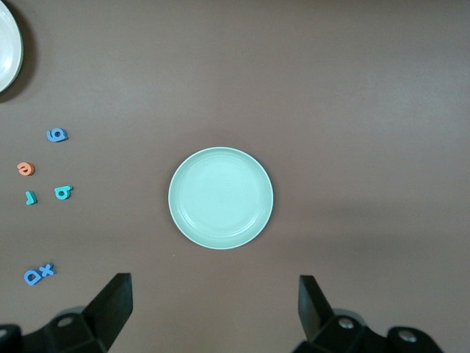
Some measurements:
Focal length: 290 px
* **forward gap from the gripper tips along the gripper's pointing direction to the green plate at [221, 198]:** 396 millimeters
